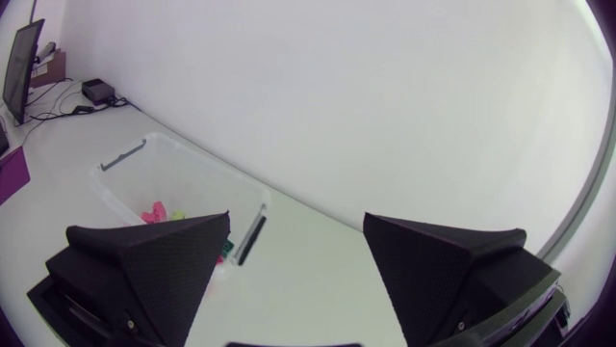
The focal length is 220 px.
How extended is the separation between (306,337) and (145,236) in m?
0.412

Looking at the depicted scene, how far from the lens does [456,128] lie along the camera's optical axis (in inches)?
17.60

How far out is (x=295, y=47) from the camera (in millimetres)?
497

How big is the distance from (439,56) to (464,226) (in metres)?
0.513

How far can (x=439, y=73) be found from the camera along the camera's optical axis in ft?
1.353

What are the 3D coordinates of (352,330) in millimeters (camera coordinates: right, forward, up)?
(112, 349, -350)

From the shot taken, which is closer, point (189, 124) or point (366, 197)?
point (366, 197)

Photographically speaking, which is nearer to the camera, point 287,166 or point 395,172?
point 395,172

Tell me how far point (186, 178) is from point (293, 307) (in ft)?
1.116

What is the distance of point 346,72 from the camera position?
1.597 ft

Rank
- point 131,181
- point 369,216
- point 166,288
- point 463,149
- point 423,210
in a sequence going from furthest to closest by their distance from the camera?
point 423,210 → point 463,149 → point 131,181 → point 369,216 → point 166,288

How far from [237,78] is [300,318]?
61.5 centimetres

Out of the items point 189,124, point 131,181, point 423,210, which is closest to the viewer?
point 131,181

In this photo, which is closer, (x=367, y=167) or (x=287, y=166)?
(x=367, y=167)

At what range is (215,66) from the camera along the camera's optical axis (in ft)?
1.898

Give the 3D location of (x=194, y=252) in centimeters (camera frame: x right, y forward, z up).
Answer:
(-3.8, 6.9, -3.3)

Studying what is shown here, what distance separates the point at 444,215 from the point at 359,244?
0.913 ft

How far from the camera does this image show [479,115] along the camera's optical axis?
409 millimetres

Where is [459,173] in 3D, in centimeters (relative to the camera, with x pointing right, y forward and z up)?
(44.1, 48.5, -3.2)

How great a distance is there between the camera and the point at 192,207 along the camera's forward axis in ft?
1.421

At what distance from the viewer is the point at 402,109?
1.568ft

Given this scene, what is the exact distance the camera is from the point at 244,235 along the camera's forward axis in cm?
29.1

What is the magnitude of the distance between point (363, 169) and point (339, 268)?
267mm
